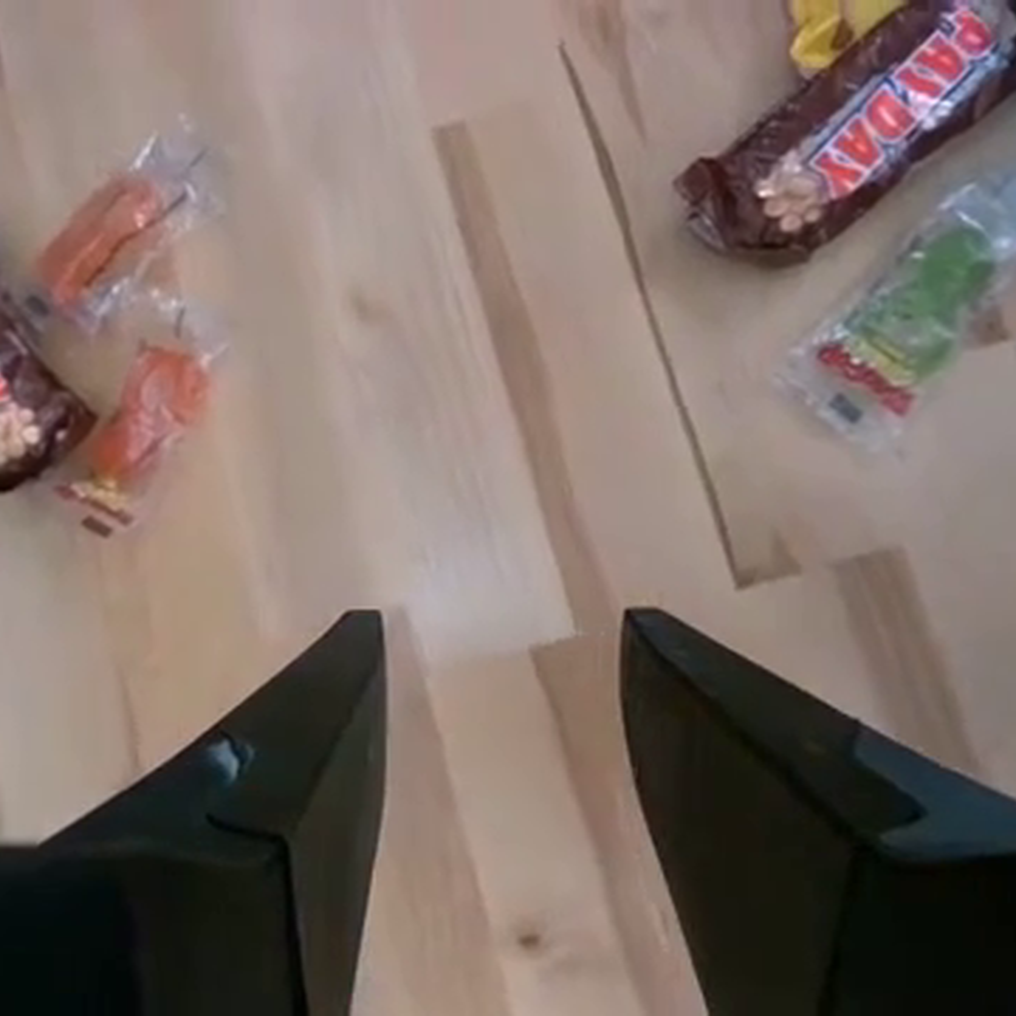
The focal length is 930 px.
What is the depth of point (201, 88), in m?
0.291
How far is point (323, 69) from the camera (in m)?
0.285
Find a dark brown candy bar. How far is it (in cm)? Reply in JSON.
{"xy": [955, 55], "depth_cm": 22.9}
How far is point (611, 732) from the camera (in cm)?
24.5
